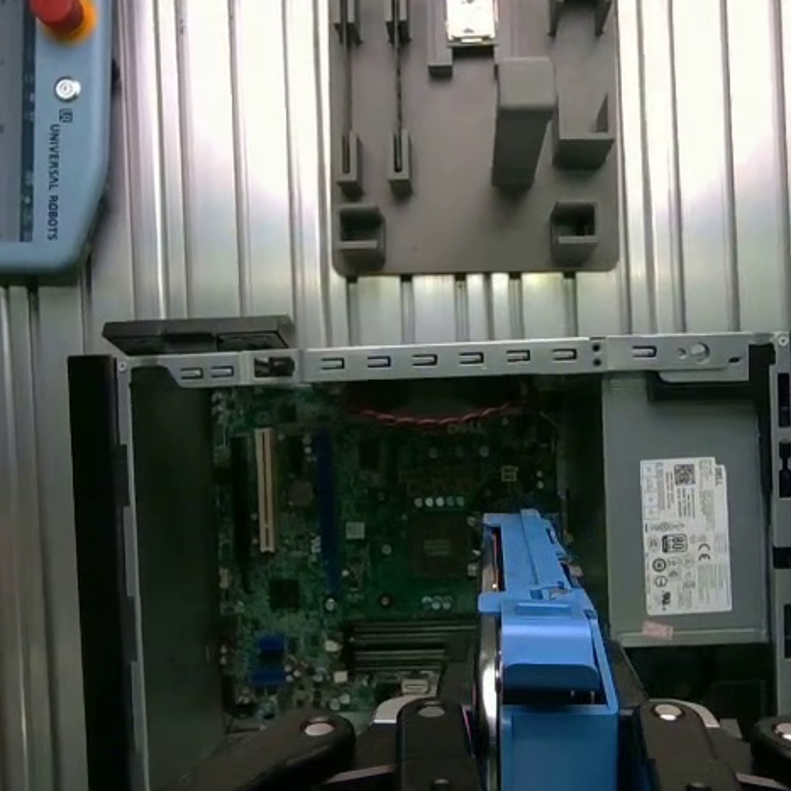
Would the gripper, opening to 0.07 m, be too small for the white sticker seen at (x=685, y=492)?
No
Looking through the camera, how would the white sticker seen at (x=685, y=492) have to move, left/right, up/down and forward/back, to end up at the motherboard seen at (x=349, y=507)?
Left 0.193 m / down 0.027 m / forward 0.142 m
